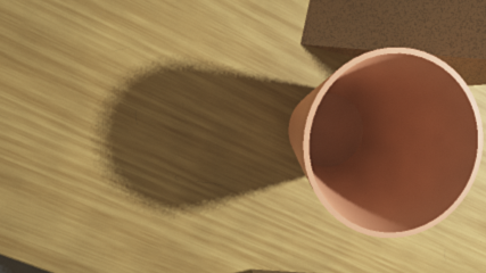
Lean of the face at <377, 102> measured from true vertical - 8 deg
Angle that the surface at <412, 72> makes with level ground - 83 deg
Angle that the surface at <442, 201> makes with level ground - 83 deg
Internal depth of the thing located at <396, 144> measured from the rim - 11.9 centimetres
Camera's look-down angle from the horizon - 83 deg
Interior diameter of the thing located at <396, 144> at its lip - 9.0 centimetres
